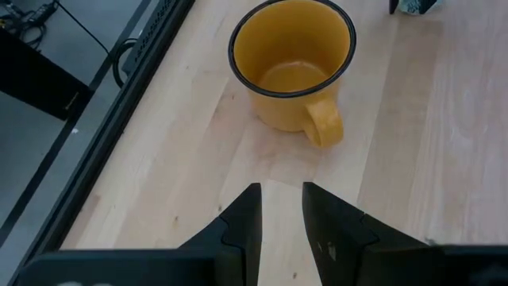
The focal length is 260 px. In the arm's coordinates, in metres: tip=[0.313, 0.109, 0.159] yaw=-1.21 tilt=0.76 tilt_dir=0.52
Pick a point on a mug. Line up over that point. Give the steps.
Mug: at (291, 47)
Going straight down, the gripper lands at: (292, 228)
Gap right in the image ≈ 0.013 m
Gap up in the image ≈ 0.195 m
Image right, in the arm's axes = (cos(yaw), sin(yaw)) = (cos(-1.21), sin(-1.21)) = (0.353, -0.936)
Image up, in the arm's axes = (-sin(yaw), cos(yaw)) = (0.936, 0.353)
Move = gap right × image right + gap up × image up = 0.013 × (0.353, -0.936) + 0.195 × (0.936, 0.353) = (0.187, 0.057) m
Target = tip + move = (0.313, 0.109) + (0.187, 0.057) = (0.500, 0.166) m
Length of the move = √(0.187² + 0.057²) = 0.195 m
Lined up already (within 0.02 m)? 0.195 ≥ 0.02, so no
